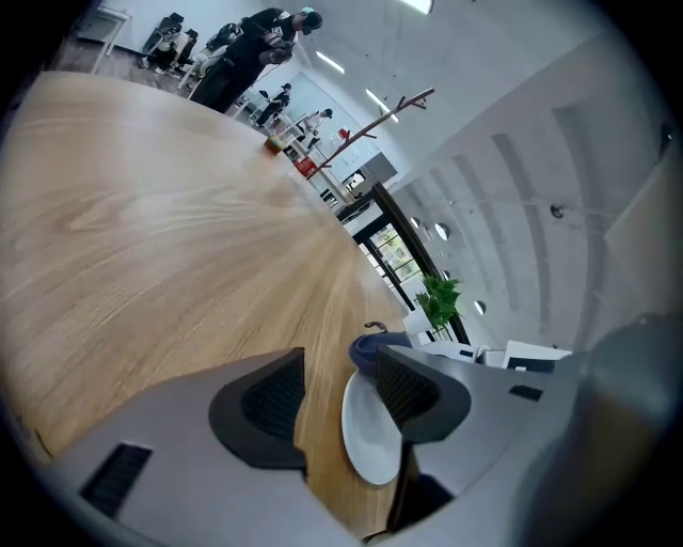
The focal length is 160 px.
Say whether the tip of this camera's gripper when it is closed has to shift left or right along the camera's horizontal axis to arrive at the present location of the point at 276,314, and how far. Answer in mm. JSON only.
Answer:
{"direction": "left", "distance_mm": 72}

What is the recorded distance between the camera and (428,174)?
15.288ft

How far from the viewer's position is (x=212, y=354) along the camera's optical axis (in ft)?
0.278

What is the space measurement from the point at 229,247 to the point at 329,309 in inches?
6.18

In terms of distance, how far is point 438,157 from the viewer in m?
1.958

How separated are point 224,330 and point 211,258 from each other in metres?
0.066

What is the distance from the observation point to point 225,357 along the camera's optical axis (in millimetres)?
91

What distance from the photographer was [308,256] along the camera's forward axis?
0.909 feet

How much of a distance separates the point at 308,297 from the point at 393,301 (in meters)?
0.554

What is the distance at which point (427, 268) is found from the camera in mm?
821

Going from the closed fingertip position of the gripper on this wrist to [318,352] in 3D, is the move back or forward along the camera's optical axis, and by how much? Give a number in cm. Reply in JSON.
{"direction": "forward", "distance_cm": 6.1}

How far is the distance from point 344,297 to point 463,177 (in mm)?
5131

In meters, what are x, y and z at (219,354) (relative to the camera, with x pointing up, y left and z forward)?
(-0.057, 0.084, 0.089)

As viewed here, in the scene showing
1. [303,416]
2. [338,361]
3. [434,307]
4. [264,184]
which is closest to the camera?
[303,416]

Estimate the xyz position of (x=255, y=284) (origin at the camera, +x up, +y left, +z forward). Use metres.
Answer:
(-0.013, 0.085, 0.151)

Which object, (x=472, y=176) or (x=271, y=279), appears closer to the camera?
(x=271, y=279)

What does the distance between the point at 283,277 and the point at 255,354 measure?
0.331 ft

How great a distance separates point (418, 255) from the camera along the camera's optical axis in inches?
32.24

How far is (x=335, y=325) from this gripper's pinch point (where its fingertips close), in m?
0.124

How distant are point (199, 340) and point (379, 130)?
587.4 cm

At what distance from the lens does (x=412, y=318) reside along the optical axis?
1.943 ft

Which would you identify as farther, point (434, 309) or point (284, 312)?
point (434, 309)

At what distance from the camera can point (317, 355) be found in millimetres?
167

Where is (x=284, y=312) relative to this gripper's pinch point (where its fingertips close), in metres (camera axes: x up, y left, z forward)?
(0.010, 0.068, 0.053)

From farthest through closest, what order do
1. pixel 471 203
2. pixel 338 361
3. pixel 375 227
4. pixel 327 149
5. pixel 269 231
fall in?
pixel 471 203 → pixel 375 227 → pixel 327 149 → pixel 269 231 → pixel 338 361

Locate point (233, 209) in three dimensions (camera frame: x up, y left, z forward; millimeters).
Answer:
(78, 135, 174)

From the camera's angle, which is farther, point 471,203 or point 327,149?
point 471,203
